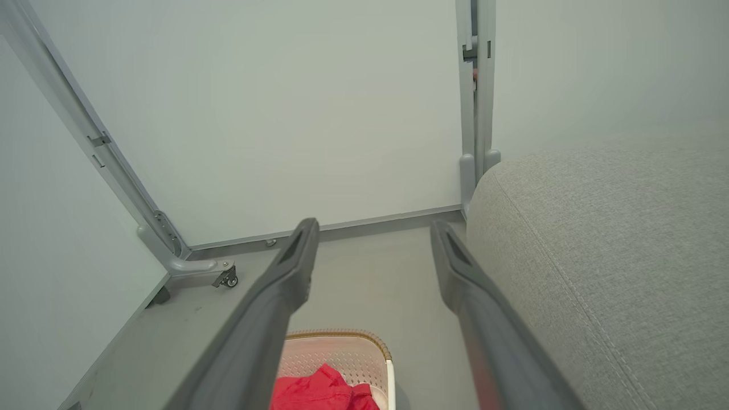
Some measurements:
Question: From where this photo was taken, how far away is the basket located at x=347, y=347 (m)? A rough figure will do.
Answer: 0.46 metres

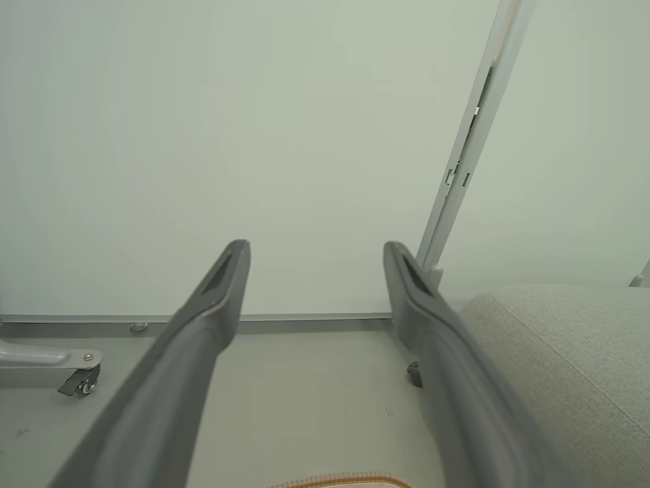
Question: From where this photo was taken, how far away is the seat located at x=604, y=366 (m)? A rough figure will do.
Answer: 0.46 metres

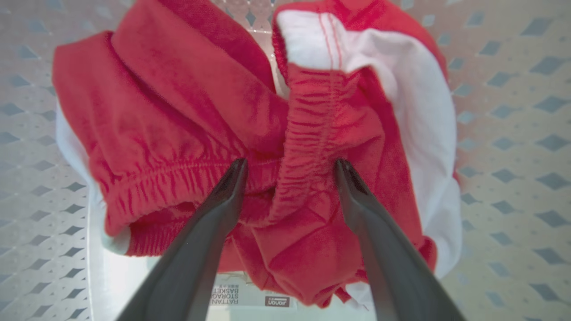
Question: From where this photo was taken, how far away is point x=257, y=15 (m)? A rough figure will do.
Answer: 0.15 metres

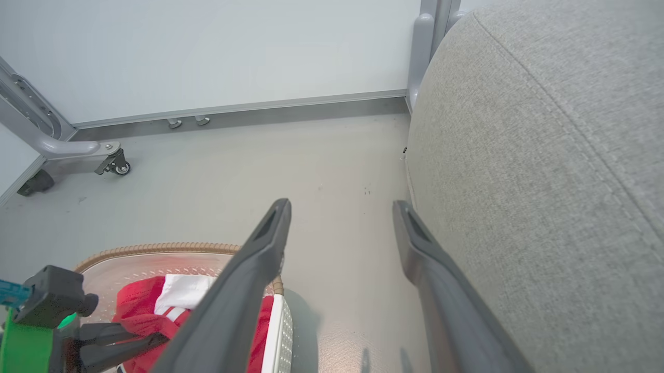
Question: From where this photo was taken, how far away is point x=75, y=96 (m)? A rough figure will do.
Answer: 0.60 metres

